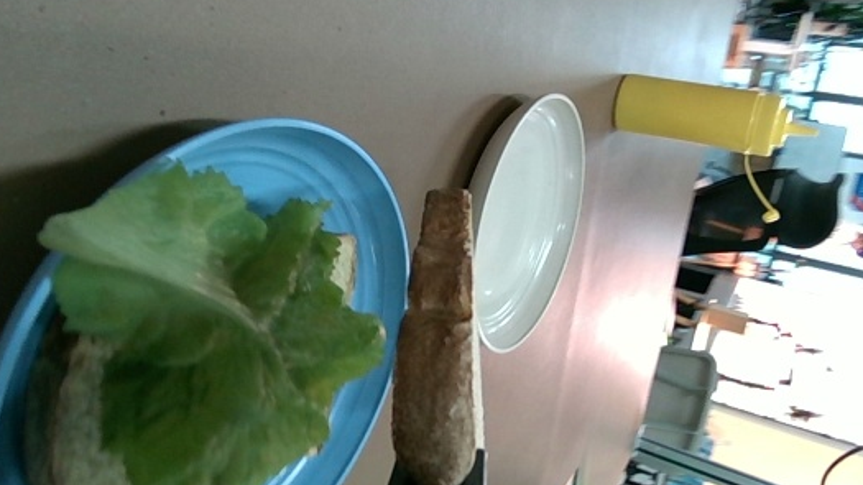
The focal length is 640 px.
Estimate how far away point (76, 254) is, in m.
0.152
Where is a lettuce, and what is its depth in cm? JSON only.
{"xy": [216, 300], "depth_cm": 20.7}
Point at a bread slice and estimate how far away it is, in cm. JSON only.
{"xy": [79, 480], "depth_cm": 20.5}
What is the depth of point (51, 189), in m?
0.193
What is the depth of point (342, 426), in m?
0.337
